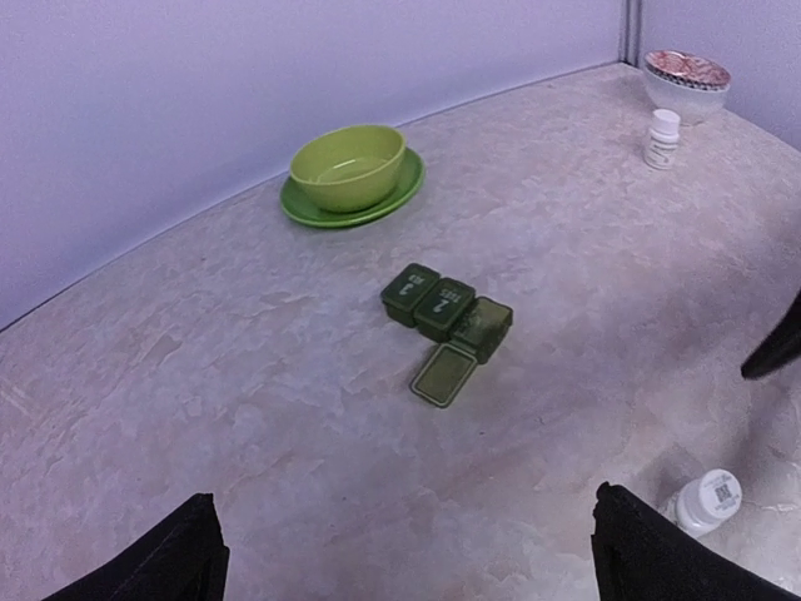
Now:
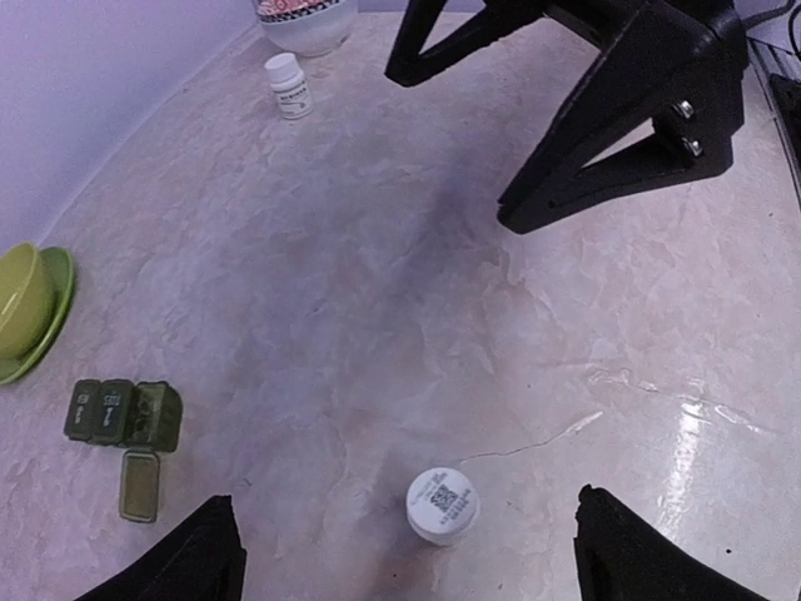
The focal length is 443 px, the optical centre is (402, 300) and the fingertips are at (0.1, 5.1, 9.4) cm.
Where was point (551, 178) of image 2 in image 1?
out of view
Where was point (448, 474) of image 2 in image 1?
[731, 478]
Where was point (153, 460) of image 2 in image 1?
[472, 361]
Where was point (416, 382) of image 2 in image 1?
[697, 416]
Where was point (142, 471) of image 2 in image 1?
[452, 364]
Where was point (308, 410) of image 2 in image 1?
[614, 392]
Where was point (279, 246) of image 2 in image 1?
[626, 261]
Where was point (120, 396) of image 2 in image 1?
[460, 296]
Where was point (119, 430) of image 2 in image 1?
[449, 322]
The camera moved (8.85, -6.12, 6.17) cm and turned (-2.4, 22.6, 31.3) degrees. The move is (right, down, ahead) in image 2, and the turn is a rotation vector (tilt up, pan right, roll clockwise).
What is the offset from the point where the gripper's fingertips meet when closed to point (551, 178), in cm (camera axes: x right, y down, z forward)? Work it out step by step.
In image 1: out of view, so can't triangulate
Depth ≈ 11.0 cm
Right of the camera ≈ 4.0 cm
Down from the camera ≈ -3.2 cm
From the fingertips = (right, down, depth) - fingertips = (4.0, -3.2, 11.0) - (0.1, 5.1, 9.4) = (3.9, -8.3, 1.6) cm
If I closed now, would that point be between the fingertips? no
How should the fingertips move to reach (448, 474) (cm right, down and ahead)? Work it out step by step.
In image 1: (731, 478)
Lens distortion: too large to triangulate
Depth ≈ 15.3 cm
Right of the camera ≈ 1.7 cm
Down from the camera ≈ 6.3 cm
From the fingertips = (right, down, depth) - fingertips = (1.7, 6.3, 15.3) - (0.1, 5.1, 9.4) = (1.6, 1.2, 5.9) cm
If I closed now, would that point be between the fingertips? no
